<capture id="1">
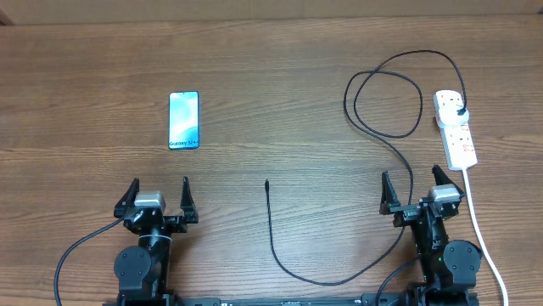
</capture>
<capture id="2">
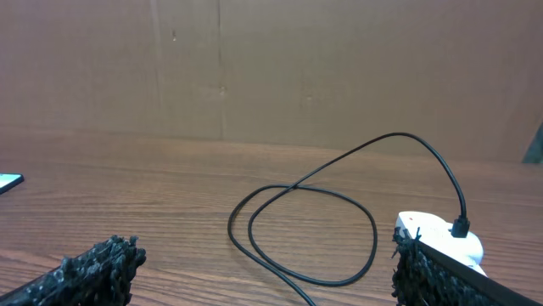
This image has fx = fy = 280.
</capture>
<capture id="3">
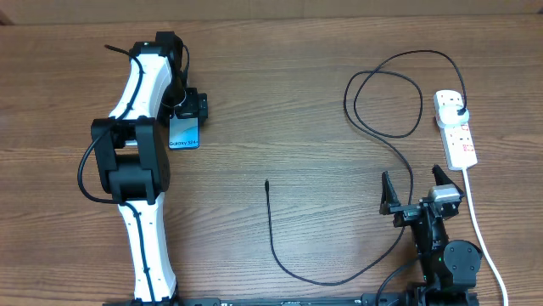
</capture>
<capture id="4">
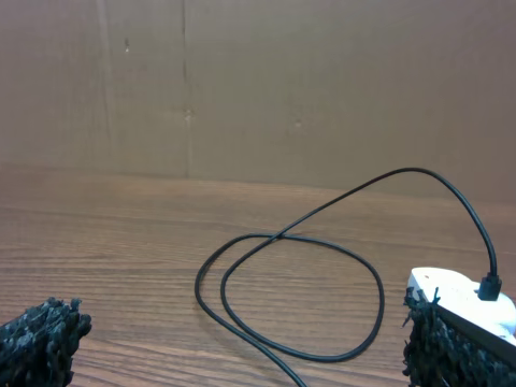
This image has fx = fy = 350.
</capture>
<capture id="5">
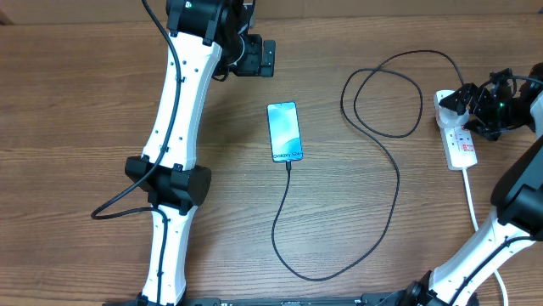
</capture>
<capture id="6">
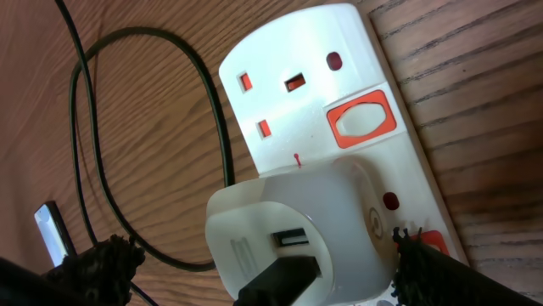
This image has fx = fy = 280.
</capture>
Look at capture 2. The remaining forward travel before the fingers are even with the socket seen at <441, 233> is 158 mm.
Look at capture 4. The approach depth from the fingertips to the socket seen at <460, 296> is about 159 mm.
